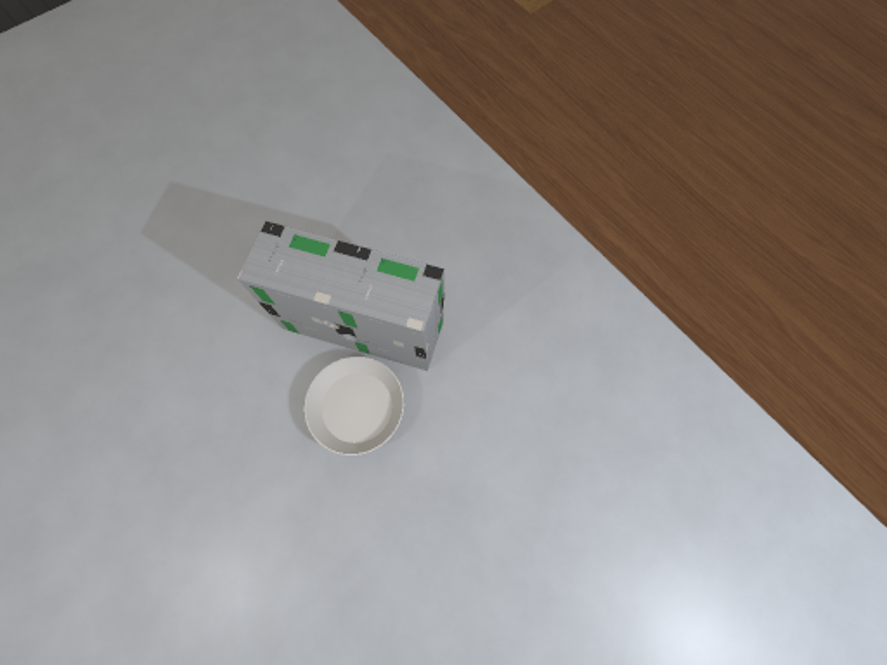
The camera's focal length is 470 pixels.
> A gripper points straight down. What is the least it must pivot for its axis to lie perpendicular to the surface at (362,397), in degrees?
approx. 0 deg
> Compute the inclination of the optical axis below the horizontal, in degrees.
approx. 70 deg
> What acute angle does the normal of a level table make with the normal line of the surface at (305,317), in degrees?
approx. 90 deg
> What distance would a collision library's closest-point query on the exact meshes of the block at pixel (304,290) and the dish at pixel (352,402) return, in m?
approx. 0.01 m
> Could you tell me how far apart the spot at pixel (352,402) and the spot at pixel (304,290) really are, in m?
approx. 0.17 m
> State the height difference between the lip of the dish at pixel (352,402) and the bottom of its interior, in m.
approx. 0.02 m
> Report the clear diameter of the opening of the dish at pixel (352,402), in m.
approx. 0.11 m
